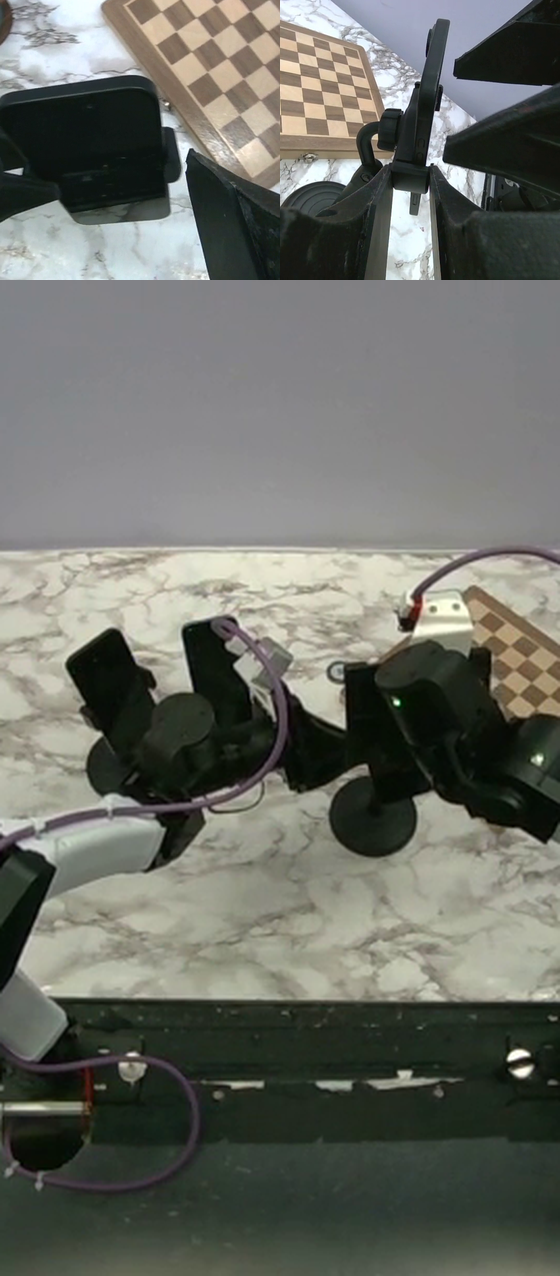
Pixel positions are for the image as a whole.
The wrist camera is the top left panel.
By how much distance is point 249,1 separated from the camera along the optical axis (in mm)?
395

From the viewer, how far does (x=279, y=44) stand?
0.39m

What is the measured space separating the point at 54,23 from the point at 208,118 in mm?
227

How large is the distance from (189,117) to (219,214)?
0.27m

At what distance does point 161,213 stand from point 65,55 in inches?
10.00

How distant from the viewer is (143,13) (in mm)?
385

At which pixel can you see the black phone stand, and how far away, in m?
[121, 192], 0.200 m

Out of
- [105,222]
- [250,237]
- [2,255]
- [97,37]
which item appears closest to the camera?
[250,237]

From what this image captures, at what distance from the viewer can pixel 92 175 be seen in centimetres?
18.1

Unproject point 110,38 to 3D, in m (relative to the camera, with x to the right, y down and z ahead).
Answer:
(-0.037, -0.130, 0.404)

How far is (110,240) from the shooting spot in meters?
0.38

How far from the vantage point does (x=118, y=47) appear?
40.4 centimetres

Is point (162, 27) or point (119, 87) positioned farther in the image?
point (162, 27)

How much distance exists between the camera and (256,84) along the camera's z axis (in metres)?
0.39

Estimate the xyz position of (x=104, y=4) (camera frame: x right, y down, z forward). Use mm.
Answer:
(-44, -166, 383)

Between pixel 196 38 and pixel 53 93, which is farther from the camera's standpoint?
pixel 196 38

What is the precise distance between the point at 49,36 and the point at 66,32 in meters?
0.02

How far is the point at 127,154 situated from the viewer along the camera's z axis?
16.3 centimetres
